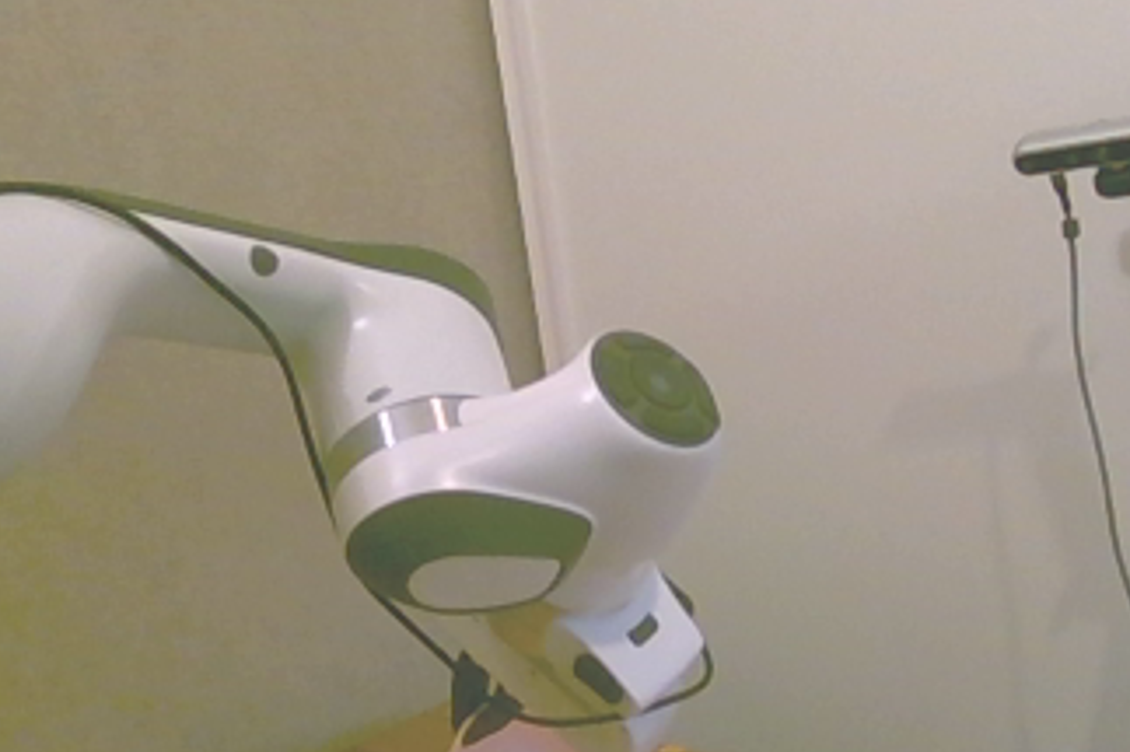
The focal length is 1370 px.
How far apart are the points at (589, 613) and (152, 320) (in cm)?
24.9
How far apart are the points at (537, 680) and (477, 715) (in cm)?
9.7
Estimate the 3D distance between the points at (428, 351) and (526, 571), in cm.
10.9
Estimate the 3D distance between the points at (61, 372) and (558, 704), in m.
0.363
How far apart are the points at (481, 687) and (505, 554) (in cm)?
24.3
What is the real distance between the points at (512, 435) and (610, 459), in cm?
4.4
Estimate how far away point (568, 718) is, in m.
0.772
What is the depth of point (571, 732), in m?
0.777
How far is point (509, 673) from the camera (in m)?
0.785
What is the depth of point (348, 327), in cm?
63.1
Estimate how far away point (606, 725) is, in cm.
75.4
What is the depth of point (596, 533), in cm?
63.8
